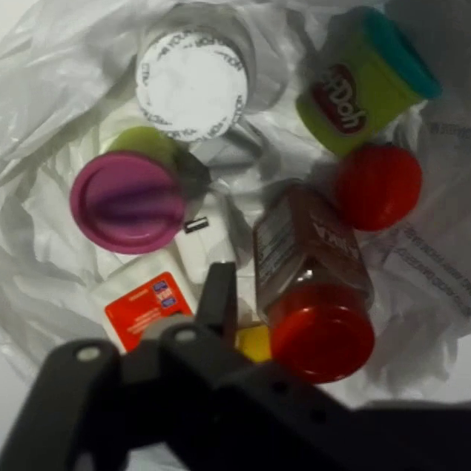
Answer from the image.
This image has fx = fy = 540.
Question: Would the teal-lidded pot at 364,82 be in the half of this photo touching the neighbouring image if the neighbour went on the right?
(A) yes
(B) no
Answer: (A)

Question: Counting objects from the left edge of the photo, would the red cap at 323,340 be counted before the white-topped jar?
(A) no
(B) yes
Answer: (A)

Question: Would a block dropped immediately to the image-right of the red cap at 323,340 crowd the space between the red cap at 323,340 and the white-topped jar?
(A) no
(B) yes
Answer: (A)

